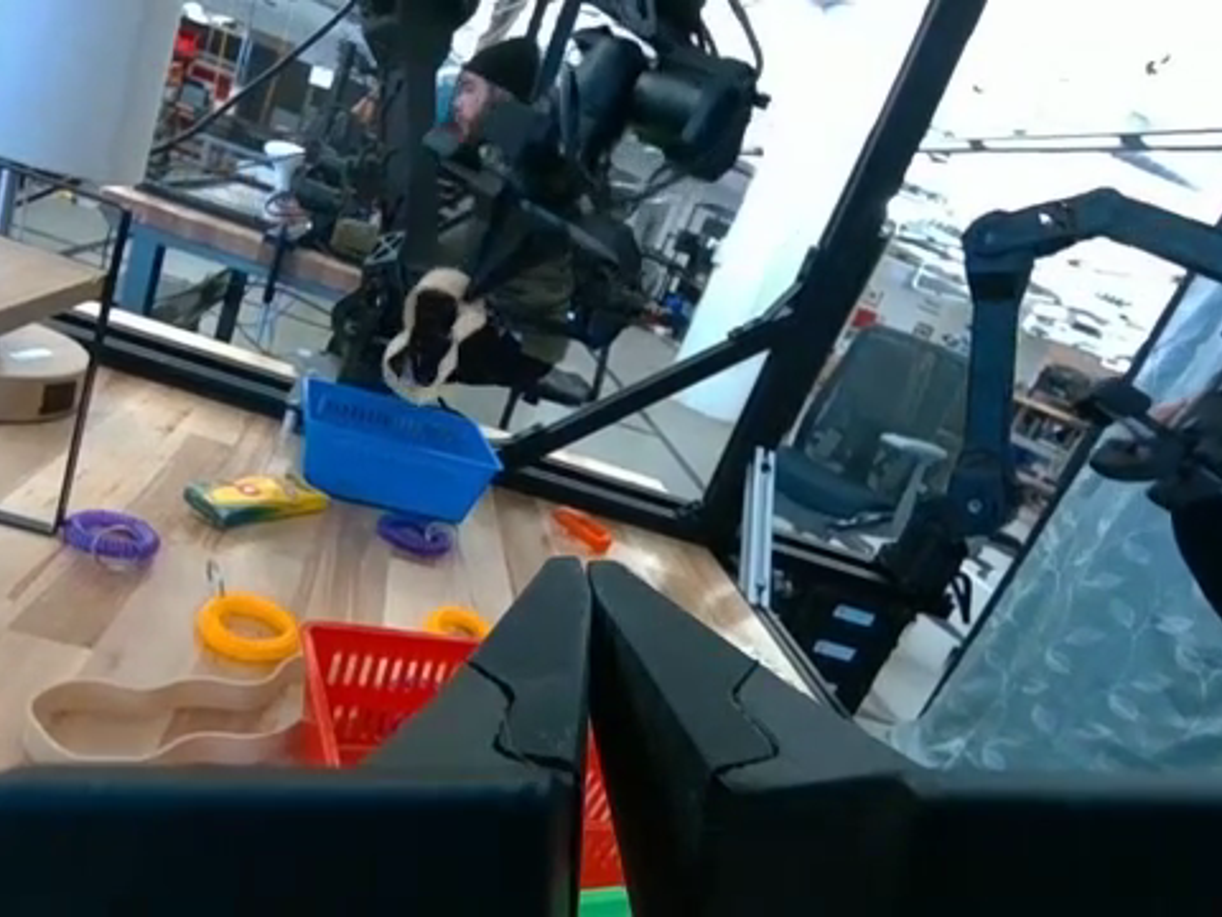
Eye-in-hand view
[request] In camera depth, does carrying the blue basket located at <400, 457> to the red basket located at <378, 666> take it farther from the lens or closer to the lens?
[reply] Closer
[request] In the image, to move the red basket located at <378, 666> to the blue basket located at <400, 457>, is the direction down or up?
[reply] Up
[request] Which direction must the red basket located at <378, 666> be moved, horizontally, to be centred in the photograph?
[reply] Right
